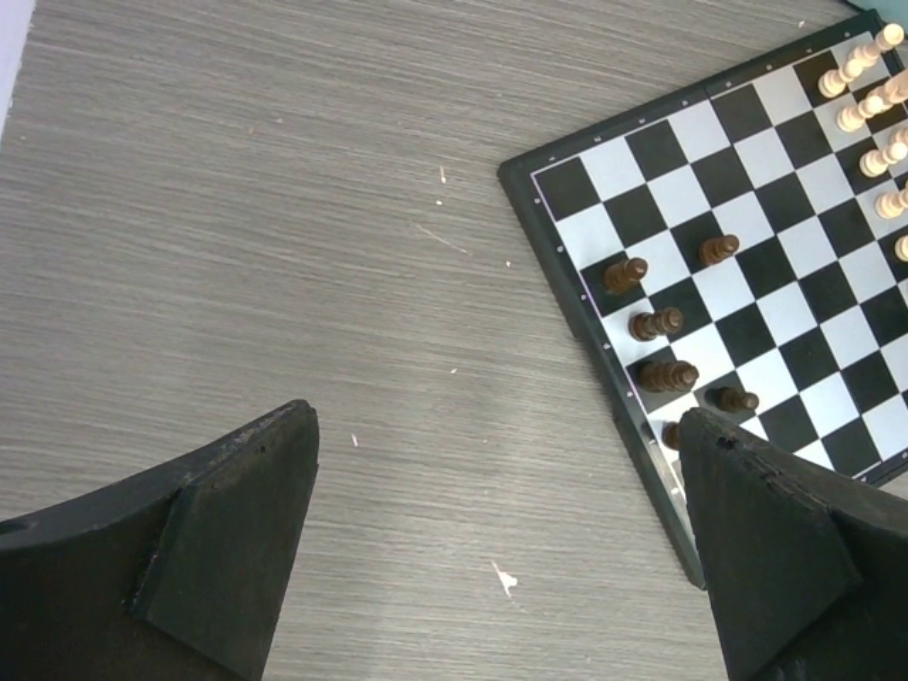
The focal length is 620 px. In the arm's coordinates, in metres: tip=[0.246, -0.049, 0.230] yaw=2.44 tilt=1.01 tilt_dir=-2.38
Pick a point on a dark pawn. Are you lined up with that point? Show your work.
Dark pawn: pixel (624, 273)
Spot straight below the gripper: (440, 419)
Gap right in the image ≈ 0.096 m
Gap up in the image ≈ 0.079 m
Image right, in the arm's axes = (cos(yaw), sin(yaw)) = (cos(2.44), sin(2.44)) = (-0.764, 0.645)
Image up, in the arm's axes = (-sin(yaw), cos(yaw)) = (-0.645, -0.764)
Move = gap right × image right + gap up × image up = 0.096 × (-0.764, 0.645) + 0.079 × (-0.645, -0.764) = (-0.124, 0.002) m
Target = tip + move = (0.246, -0.049) + (-0.124, 0.002) = (0.122, -0.047) m
Length of the move = √((-0.124)² + 0.002²) = 0.124 m
Lined up (within 0.02 m)? 0.124 ≥ 0.02, so no
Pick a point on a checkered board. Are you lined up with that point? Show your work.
Checkered board: pixel (729, 156)
Spot straight below the gripper: (440, 419)
Gap right in the image ≈ 0.177 m
Gap up in the image ≈ 0.163 m
Image right, in the arm's axes = (cos(yaw), sin(yaw)) = (cos(2.44), sin(2.44)) = (-0.764, 0.645)
Image up, in the arm's axes = (-sin(yaw), cos(yaw)) = (-0.645, -0.764)
Move = gap right × image right + gap up × image up = 0.177 × (-0.764, 0.645) + 0.163 × (-0.645, -0.764) = (-0.240, -0.010) m
Target = tip + move = (0.246, -0.049) + (-0.240, -0.010) = (0.006, -0.059) m
Length of the move = √((-0.240)² + (-0.010)²) = 0.240 m
Lined up (within 0.02 m)? 0.240 ≥ 0.02, so no
